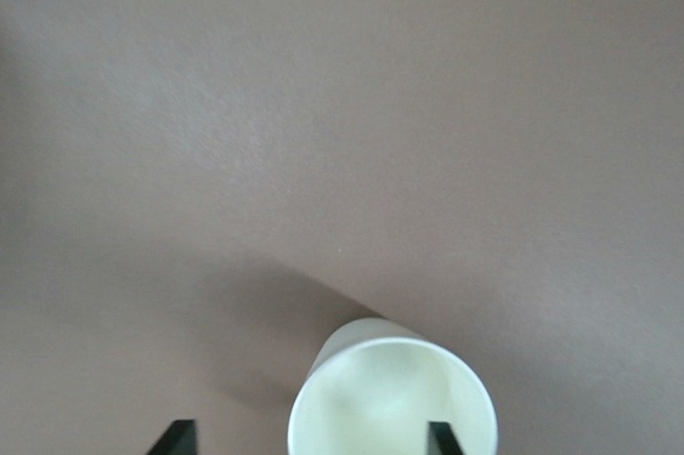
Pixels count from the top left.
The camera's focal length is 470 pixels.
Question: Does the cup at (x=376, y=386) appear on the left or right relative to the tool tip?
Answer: right

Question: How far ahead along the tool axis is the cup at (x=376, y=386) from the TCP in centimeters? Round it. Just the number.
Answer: 8

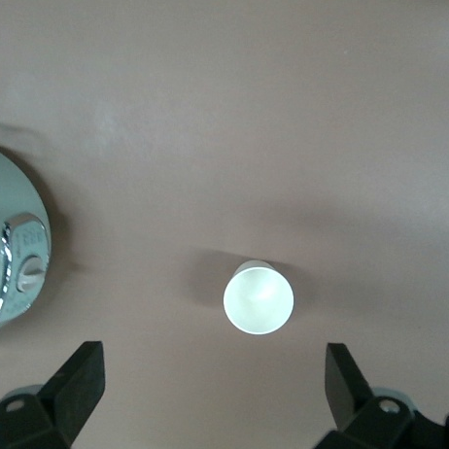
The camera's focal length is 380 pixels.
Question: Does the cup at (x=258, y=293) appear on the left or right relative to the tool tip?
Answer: right

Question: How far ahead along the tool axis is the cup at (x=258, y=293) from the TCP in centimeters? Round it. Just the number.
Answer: 26

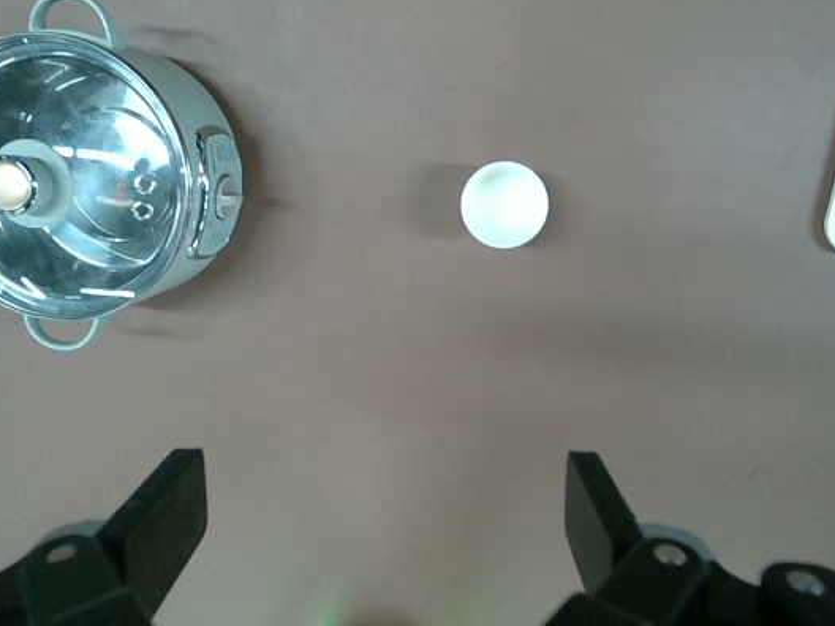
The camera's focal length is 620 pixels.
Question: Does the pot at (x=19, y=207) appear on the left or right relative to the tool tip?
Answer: left

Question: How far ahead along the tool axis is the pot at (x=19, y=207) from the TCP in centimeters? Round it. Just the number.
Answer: 31

